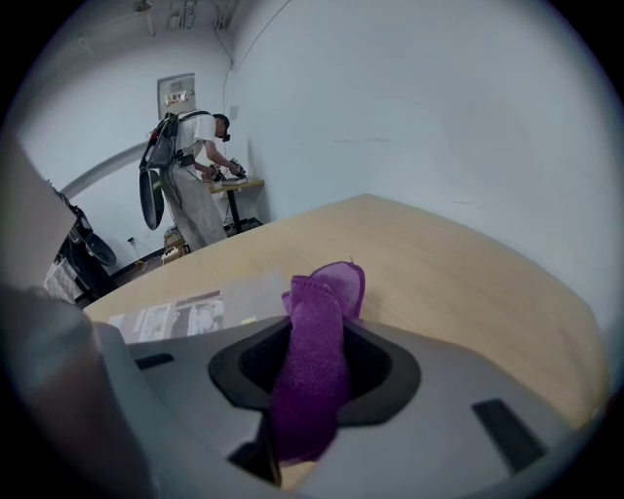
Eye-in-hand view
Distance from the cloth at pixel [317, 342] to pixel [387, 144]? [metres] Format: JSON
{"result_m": 0.618}
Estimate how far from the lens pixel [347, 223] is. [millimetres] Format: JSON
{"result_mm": 367}
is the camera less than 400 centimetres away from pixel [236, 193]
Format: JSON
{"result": true}
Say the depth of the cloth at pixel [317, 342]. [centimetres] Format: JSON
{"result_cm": 7.4}
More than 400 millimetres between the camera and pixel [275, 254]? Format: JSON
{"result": false}
